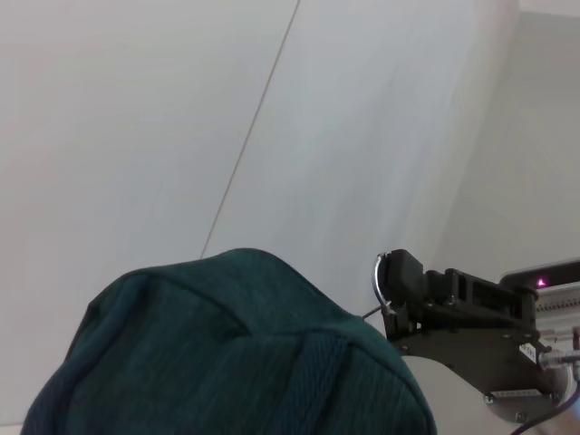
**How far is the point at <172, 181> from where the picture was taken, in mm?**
559 mm.

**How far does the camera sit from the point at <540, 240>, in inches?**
Approximately 54.9 in.

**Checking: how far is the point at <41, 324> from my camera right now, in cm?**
Approximately 48.0 cm.

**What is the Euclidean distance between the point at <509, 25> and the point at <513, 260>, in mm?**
About 598 mm.

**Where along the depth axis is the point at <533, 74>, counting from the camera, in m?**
1.492 m from the camera.

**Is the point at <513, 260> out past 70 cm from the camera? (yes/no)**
Yes

